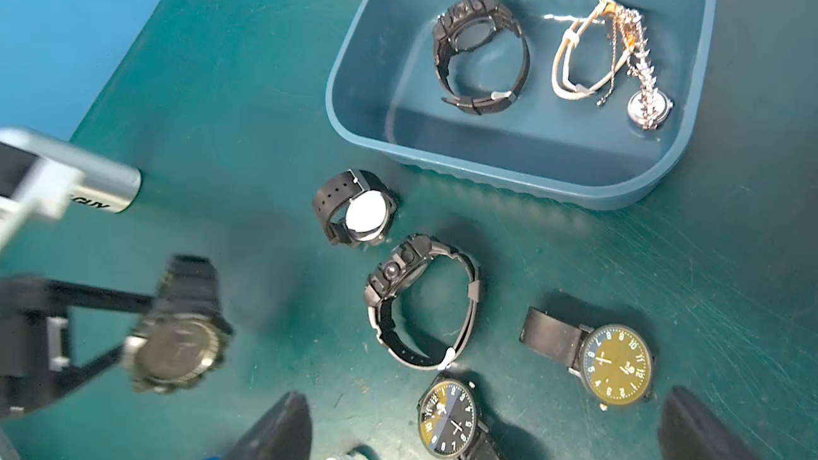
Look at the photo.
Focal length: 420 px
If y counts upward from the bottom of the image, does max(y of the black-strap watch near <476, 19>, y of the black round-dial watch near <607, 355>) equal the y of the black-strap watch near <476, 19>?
Yes
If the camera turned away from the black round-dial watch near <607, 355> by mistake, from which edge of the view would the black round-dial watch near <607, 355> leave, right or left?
Right
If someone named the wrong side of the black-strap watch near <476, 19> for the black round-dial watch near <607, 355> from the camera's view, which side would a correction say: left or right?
Right
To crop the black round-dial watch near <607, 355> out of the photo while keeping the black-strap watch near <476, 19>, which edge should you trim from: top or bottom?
Bottom
